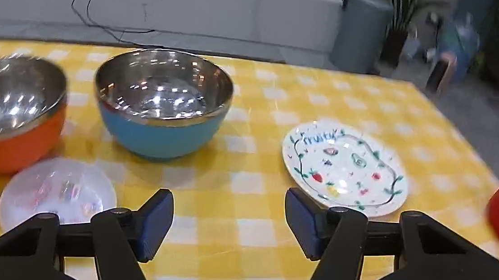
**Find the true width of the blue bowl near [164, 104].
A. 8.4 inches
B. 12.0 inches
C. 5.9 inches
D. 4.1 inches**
D.

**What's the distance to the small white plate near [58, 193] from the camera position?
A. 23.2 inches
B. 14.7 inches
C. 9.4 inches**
C.

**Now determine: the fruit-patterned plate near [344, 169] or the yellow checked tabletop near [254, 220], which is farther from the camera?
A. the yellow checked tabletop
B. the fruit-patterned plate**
B.

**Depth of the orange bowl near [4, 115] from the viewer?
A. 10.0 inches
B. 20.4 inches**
A.

